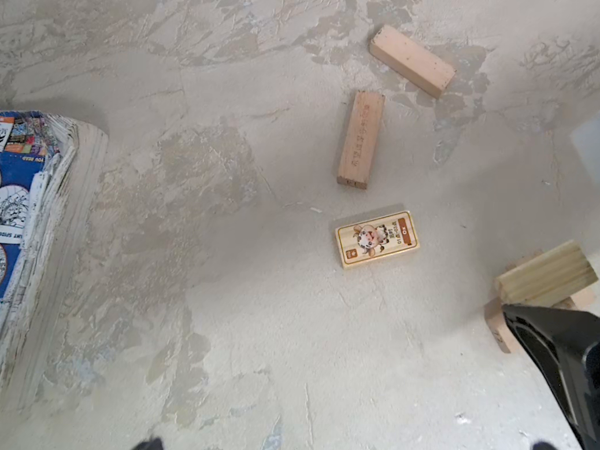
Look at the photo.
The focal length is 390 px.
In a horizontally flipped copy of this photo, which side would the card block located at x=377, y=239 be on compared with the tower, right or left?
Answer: Right.
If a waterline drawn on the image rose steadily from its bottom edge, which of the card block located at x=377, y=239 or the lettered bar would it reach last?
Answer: The lettered bar.
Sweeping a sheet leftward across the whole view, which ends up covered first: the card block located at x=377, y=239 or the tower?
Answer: The tower.
